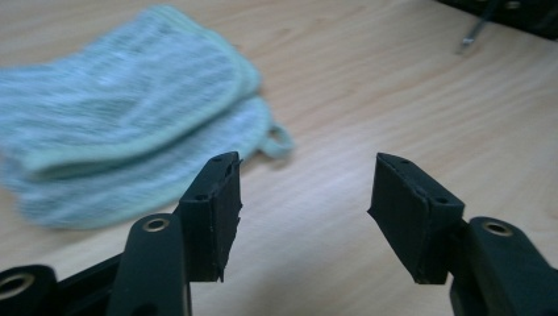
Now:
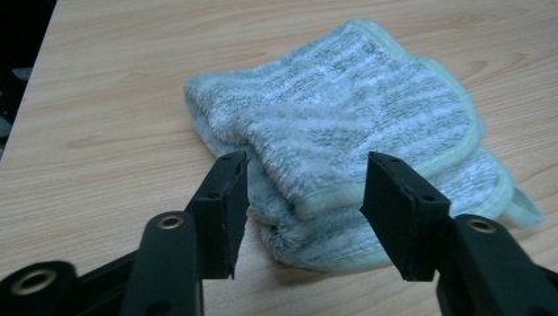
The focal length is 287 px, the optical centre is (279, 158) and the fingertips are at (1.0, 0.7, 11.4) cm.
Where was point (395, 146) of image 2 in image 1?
[159, 108]
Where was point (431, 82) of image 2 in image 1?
[206, 49]
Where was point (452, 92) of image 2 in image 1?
[224, 56]
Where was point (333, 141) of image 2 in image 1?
[89, 112]
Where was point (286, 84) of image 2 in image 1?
[77, 72]
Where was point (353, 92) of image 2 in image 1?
[133, 69]
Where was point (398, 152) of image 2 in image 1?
[161, 112]
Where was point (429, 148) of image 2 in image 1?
[191, 104]
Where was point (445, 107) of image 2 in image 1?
[213, 68]
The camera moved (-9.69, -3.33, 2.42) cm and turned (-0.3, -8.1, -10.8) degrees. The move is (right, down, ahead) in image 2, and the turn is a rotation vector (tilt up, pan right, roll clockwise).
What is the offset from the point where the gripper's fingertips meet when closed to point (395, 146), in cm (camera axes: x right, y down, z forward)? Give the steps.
Match in image 1: (159, 108)
Lens distortion: small
With the camera's turn undone = (159, 108) rotated by (0.3, 8.1, 10.8) degrees = (215, 92)
Shift in x = 215 - 395 = -180 px
Pixels from centre = 215 - 279 = -64 px
Depth = (focal length · move right - pixels from centre · move ahead) / shift = (287 · (-9.69) - (-64) · 2.42) / (-180) = (-2781.03 - (-154.88)) / (-180) = -2626.15 / (-180) = 14.6 cm
Right of the camera = (x - centre x) · depth / focal length = (395 - 279) · 14.6 / 287 = 5.9 cm
Down from the camera = (y - centre y) · depth / focal length = (146 - 158) · 14.6 / 287 = -0.6 cm
From the fingertips = (right, down, depth) - fingertips = (5.9, -0.6, 14.6) - (1.0, 0.7, 11.4) = (4.9, -1.3, 3.2) cm
Between the fingers? no
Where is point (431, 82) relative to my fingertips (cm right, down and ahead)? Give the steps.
Match in image 1: (206, 49)
Lens distortion: small
With the camera's turn undone = (206, 49) rotated by (0.3, 8.1, 10.8) degrees = (269, 42)
Shift in x = 269 - 431 = -162 px
Pixels from centre = 269 - 279 = -10 px
Depth = (focal length · move right - pixels from centre · move ahead) / shift = (287 · (-9.69) - (-10) · 2.42) / (-162) = (-2781.03 - (-24.2)) / (-162) = -2756.83 / (-162) = 17.0 cm
Right of the camera = (x - centre x) · depth / focal length = (431 - 279) · 17.0 / 287 = 9.0 cm
Down from the camera = (y - centre y) · depth / focal length = (82 - 158) · 17.0 / 287 = -4.5 cm
From the fingertips = (right, down, depth) - fingertips = (9.0, -4.5, 17.0) - (1.0, 0.7, 11.4) = (8.0, -5.2, 5.6) cm
Between the fingers? no
